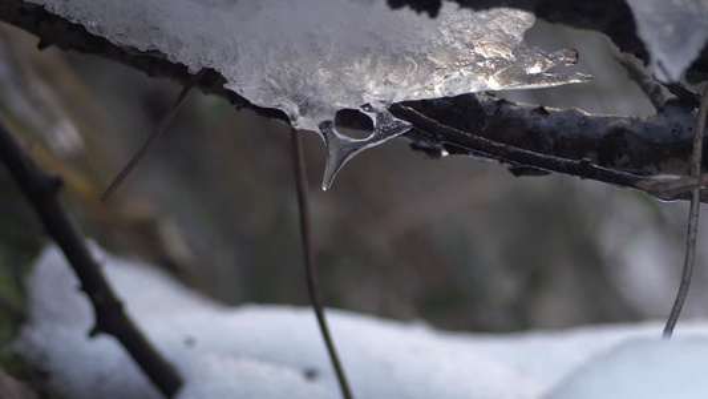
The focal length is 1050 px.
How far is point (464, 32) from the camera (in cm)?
27.1
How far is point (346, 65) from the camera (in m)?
0.272
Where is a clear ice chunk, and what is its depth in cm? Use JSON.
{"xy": [357, 145], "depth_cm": 27.9}
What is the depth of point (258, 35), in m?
0.270
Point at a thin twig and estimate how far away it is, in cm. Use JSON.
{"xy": [152, 137], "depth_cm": 29.8}
